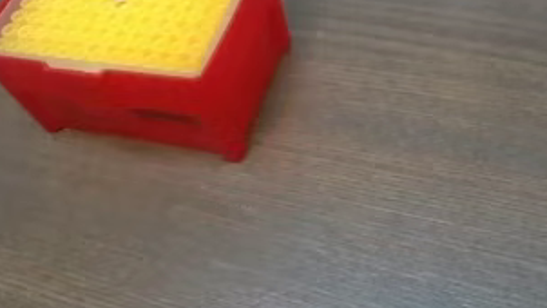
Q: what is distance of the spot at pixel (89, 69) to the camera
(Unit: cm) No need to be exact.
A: about 26 cm
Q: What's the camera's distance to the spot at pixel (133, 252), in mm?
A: about 275 mm
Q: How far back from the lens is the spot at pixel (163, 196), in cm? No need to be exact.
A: about 29 cm
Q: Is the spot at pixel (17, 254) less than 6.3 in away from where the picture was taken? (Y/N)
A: N
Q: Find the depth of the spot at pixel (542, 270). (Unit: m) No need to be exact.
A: about 0.22 m
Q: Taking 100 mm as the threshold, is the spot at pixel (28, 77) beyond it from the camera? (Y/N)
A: Y
